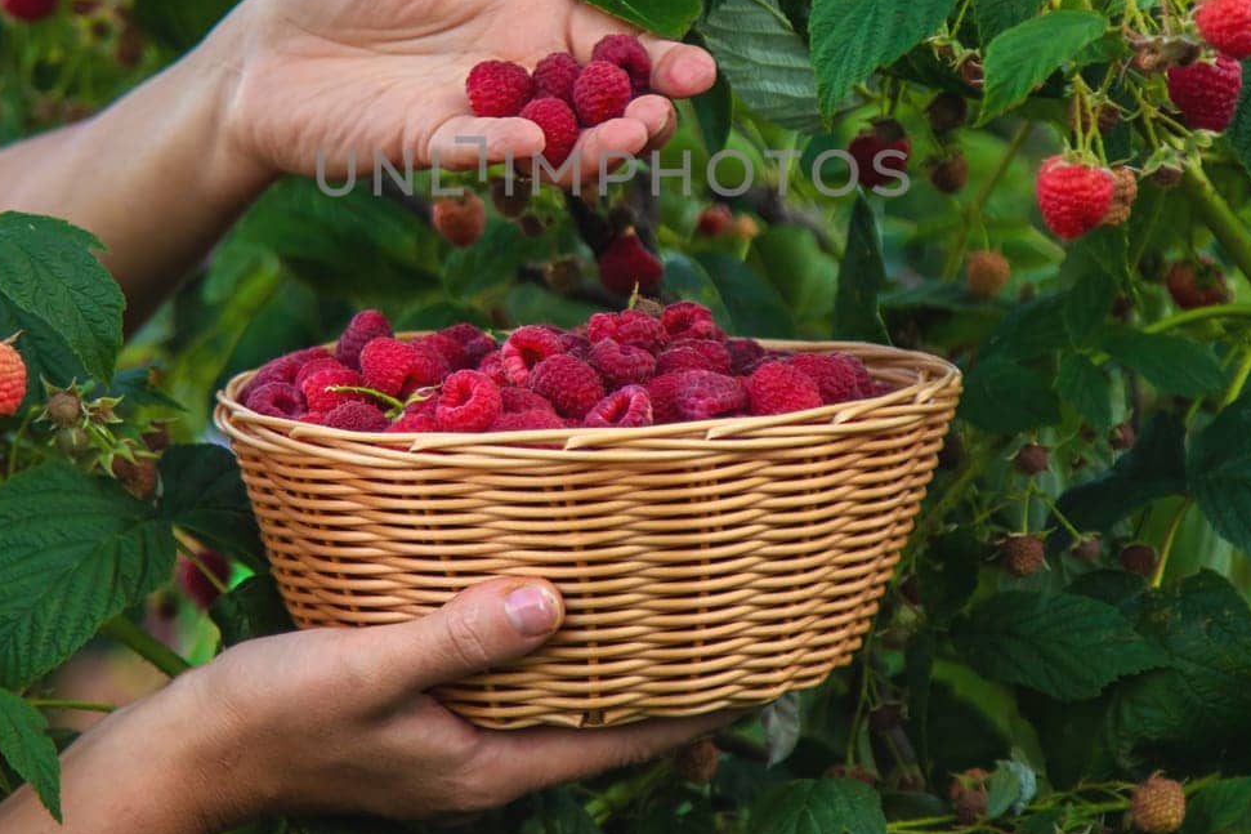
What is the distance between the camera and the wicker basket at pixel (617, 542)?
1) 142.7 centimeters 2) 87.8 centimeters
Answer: 2) 87.8 centimeters
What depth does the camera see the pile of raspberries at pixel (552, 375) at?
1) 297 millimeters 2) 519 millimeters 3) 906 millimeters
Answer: 3) 906 millimeters
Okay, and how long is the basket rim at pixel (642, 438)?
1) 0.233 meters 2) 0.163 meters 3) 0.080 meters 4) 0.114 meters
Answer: 1) 0.233 meters
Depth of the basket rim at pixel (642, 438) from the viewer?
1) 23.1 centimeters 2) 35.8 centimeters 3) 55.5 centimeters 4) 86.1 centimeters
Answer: 4) 86.1 centimeters
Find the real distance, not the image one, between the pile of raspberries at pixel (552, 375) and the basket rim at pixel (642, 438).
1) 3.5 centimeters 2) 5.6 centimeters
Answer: 2) 5.6 centimeters
